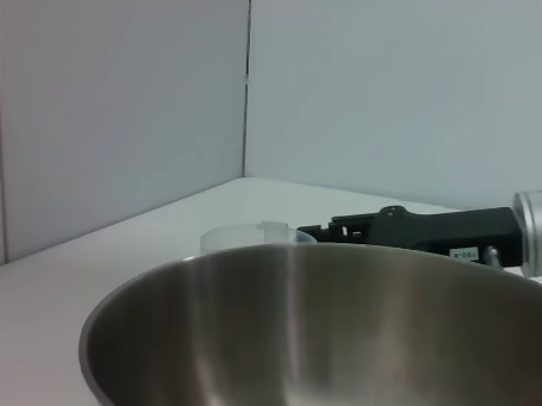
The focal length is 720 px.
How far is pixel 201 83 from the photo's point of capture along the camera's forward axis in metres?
0.806

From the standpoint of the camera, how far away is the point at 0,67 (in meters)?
0.555

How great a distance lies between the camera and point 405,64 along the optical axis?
0.822 metres

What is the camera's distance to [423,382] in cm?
37.1

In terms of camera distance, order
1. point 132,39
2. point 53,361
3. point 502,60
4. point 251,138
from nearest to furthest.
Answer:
point 53,361 < point 132,39 < point 502,60 < point 251,138

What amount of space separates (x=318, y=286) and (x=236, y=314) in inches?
1.89

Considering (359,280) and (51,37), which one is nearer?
(359,280)

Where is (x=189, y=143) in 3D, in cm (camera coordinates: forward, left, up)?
(80.5, 8.9, 6.6)

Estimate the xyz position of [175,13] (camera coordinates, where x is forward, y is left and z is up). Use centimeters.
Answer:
(73.9, 9.5, 18.9)

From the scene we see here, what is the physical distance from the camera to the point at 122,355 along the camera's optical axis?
30.0 centimetres

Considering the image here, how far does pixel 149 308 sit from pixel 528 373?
0.177m

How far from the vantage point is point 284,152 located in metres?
0.903

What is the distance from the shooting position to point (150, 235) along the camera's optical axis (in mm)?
686

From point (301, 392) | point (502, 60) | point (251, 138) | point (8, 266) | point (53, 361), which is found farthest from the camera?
point (251, 138)

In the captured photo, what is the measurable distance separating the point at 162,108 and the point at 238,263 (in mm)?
404

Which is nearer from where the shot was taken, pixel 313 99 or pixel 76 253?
pixel 76 253

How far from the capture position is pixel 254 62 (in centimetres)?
89.3

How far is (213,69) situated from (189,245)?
0.821ft

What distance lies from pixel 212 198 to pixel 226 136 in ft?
0.297

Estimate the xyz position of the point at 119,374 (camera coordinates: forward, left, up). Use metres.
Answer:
(0.294, 0.061, -0.069)

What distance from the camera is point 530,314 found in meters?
0.337

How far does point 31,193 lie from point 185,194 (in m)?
0.232

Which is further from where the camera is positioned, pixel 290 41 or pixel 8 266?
pixel 290 41
